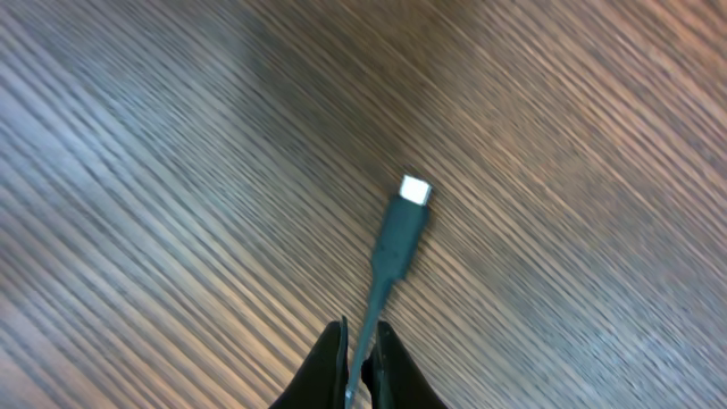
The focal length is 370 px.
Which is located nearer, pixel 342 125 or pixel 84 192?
pixel 342 125

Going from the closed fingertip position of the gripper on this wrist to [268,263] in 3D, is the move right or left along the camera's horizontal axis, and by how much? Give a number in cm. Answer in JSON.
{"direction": "left", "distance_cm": 3.0}

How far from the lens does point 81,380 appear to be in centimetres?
14.8

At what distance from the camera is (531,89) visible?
0.100 m

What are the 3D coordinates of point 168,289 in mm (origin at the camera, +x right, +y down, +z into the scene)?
(-69, 31, 133)

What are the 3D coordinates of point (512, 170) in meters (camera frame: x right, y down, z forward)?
(0.043, -0.009, 0.105)

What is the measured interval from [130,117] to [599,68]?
0.143 meters

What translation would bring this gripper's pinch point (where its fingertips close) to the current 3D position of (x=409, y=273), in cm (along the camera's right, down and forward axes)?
(1.6, -1.3, 2.1)

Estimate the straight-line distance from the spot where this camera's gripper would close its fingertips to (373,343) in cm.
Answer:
3.0

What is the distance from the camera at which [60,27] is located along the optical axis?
12.1cm

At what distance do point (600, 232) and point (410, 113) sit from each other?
6.4 centimetres

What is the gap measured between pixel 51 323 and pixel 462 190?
166 millimetres

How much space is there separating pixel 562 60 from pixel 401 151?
49 millimetres

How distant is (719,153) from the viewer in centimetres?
9.5

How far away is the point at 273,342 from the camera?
12.9 centimetres

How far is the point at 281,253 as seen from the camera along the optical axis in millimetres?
122

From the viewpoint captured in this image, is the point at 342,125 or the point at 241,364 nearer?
the point at 342,125

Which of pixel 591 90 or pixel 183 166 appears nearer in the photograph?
pixel 591 90

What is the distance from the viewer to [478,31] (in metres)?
0.100

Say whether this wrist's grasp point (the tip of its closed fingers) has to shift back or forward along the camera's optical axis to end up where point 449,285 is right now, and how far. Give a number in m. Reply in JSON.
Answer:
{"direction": "forward", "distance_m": 0.019}

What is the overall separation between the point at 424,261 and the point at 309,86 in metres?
0.064

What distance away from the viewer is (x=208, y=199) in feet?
0.404

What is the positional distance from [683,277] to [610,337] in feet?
0.085

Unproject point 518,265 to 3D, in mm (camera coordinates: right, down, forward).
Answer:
(47, 18, 109)

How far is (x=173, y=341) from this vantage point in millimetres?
137
